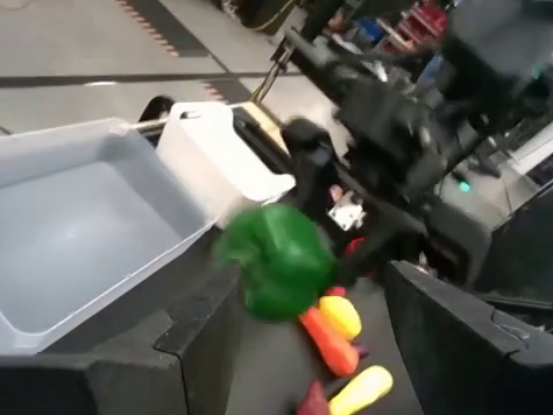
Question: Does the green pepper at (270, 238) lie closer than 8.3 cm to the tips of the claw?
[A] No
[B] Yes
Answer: A

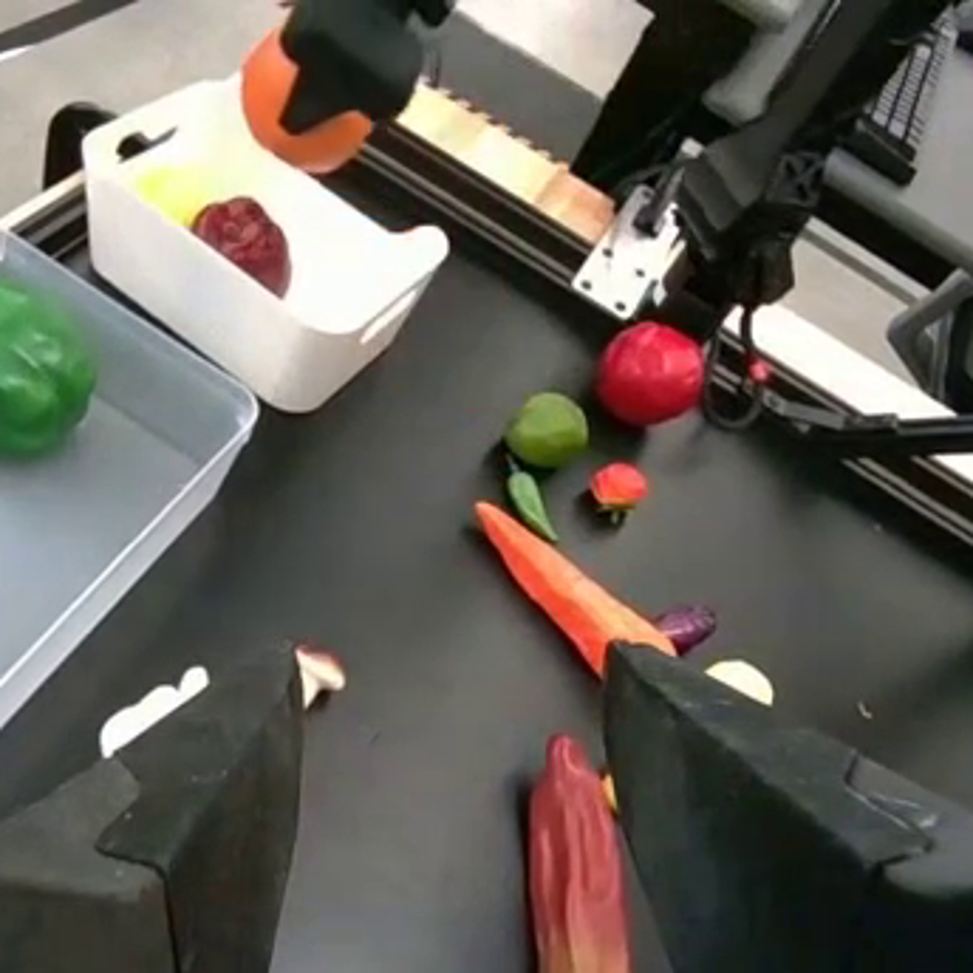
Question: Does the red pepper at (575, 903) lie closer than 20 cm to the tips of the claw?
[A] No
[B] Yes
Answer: A

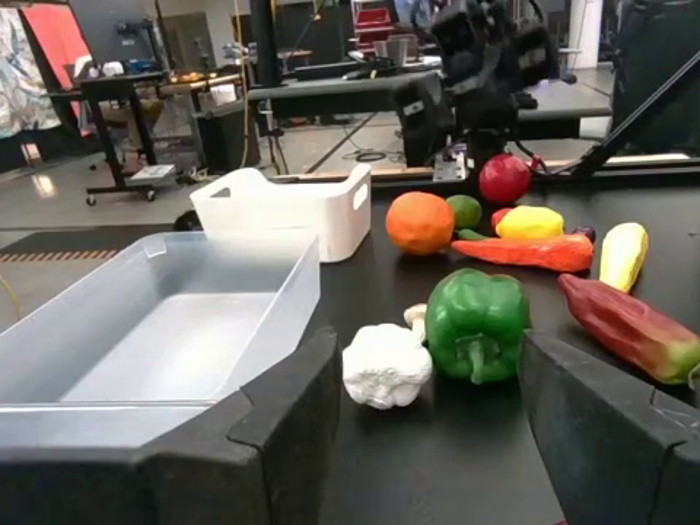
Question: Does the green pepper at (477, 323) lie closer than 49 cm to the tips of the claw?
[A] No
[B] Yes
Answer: B

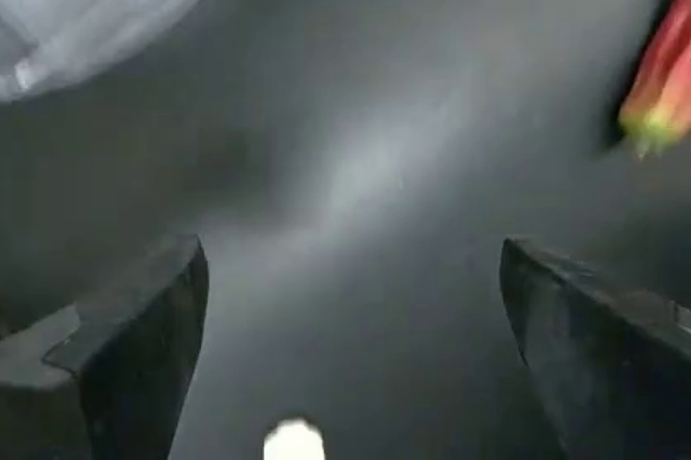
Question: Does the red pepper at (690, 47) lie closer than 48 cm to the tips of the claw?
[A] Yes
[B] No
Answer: A

